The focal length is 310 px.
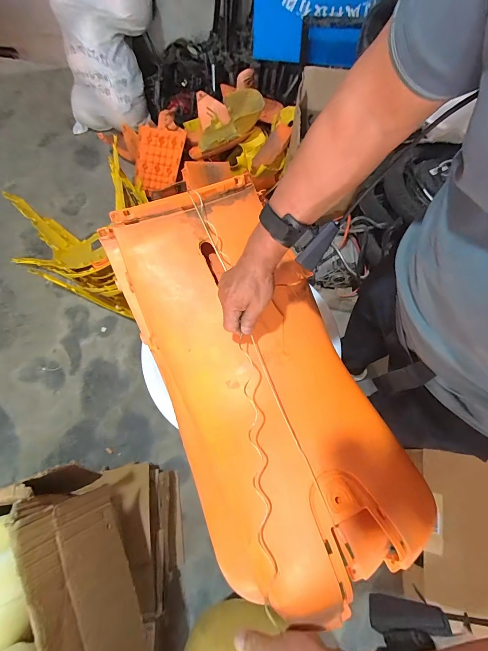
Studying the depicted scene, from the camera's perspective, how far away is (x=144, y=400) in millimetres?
1234

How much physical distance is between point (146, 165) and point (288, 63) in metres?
0.803

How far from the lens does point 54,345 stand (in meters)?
1.367

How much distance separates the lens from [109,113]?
1.595m

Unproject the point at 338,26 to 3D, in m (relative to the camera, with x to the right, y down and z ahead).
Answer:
(0.370, -1.168, 1.224)

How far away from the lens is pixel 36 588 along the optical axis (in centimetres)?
51.7

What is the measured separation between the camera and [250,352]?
526mm

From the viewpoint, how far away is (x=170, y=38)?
1.637 m

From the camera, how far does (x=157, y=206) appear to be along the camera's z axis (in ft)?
1.772

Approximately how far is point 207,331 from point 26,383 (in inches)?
42.73

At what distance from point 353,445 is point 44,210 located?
1830 millimetres

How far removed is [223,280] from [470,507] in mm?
920

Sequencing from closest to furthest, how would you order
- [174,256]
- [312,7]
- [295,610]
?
[295,610] → [174,256] → [312,7]

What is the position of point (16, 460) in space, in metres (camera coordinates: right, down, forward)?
(-0.825, 0.490, 1.135)

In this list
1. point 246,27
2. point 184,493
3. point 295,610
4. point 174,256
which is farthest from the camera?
point 246,27

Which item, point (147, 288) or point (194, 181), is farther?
point (194, 181)

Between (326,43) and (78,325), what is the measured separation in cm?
156.5

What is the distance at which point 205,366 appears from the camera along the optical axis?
1.734ft

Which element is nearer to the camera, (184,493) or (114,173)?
(184,493)

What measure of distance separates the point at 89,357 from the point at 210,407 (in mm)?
957

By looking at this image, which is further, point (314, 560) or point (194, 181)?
point (194, 181)

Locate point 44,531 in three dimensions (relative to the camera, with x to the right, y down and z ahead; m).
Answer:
(-0.368, 0.381, 0.578)

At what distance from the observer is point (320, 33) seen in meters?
1.260
